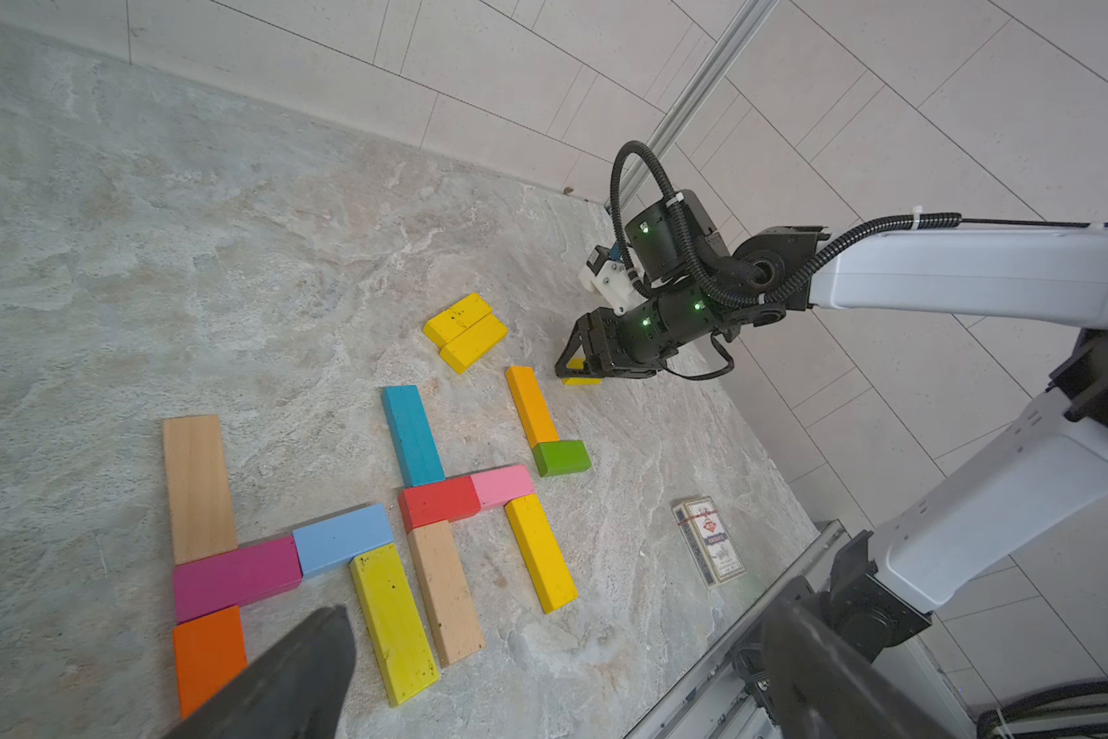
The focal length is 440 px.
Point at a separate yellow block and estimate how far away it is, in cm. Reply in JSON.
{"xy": [527, 394], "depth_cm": 47.7}
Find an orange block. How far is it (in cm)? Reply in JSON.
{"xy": [209, 645], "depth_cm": 23.4}
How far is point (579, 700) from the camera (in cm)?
34.4
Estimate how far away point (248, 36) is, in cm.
48.5
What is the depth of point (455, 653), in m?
0.299
